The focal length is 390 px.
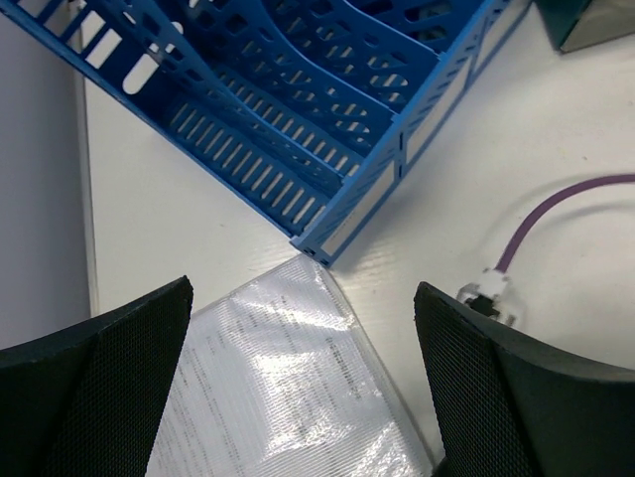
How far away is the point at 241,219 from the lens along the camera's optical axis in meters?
0.40

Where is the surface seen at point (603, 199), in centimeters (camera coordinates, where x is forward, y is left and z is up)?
(33.4, -25.0, 3.6)

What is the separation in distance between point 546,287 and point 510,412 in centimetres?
30.3

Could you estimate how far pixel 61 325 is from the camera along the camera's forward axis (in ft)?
1.35

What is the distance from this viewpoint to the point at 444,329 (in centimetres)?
11.3

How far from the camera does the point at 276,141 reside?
1.032 feet

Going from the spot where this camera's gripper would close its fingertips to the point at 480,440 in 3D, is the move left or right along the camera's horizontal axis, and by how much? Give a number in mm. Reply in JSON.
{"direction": "right", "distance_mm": 43}

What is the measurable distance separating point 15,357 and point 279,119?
0.36 metres

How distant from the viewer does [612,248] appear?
1.069 ft

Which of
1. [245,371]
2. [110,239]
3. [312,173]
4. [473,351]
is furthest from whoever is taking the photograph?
[110,239]

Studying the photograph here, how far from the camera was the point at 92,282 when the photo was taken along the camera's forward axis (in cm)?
42.5

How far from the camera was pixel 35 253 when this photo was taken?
0.40 m

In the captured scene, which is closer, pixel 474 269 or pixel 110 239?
pixel 474 269

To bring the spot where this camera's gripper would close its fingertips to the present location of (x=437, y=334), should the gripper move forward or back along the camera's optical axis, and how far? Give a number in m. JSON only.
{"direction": "back", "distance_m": 0.030}

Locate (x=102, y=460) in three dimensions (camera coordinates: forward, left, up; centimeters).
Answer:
(9.0, 5.0, -5.1)

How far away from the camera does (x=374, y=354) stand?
0.35 m

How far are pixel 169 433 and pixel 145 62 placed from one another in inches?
14.79

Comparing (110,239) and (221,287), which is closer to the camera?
(221,287)

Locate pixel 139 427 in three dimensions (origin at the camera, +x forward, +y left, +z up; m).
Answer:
(0.107, 0.049, -0.052)

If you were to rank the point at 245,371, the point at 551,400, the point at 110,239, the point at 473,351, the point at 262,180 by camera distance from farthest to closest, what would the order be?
the point at 110,239 > the point at 262,180 > the point at 245,371 > the point at 473,351 > the point at 551,400

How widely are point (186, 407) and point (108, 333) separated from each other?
0.32 metres

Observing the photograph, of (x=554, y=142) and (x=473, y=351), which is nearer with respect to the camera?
(x=473, y=351)

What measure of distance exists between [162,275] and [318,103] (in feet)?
0.77

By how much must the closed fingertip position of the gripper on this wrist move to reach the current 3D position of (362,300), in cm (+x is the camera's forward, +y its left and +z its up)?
(21.1, -4.9, -3.7)

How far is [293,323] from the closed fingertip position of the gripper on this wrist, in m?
0.22

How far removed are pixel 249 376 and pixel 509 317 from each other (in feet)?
0.78

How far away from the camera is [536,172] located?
349mm
